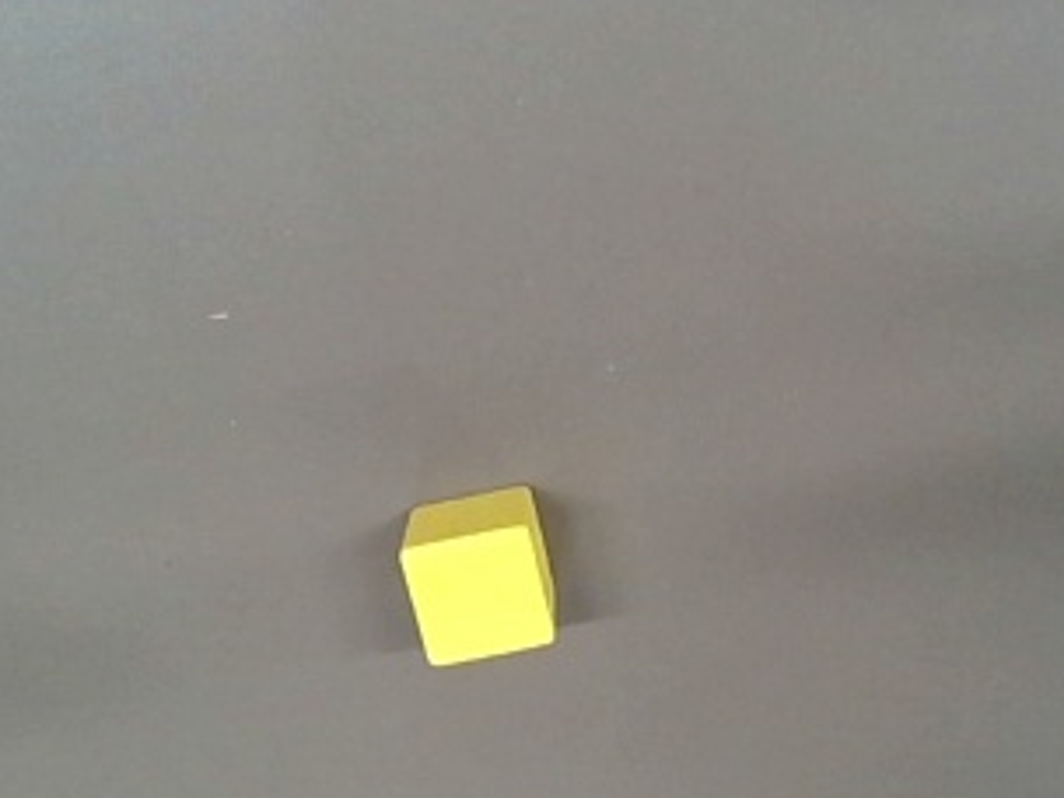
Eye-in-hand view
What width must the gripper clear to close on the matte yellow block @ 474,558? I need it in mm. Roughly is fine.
53 mm.
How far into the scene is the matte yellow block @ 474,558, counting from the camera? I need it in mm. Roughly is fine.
502 mm.
